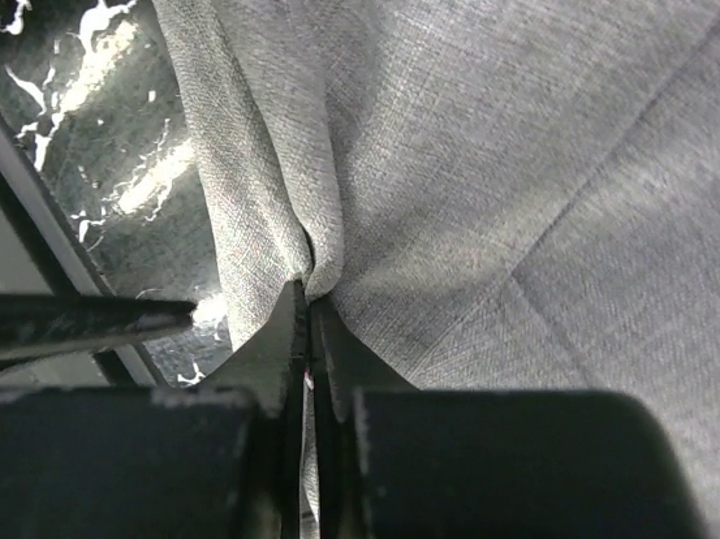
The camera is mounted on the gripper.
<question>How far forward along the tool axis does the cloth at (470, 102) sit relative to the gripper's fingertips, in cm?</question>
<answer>0.8 centimeters forward.</answer>
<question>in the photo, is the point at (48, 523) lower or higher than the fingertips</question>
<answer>In the photo, the point at (48, 523) appears lower than the fingertips.</answer>
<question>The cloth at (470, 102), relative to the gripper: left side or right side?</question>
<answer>Easy: right.</answer>
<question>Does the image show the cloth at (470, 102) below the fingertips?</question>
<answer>No.</answer>
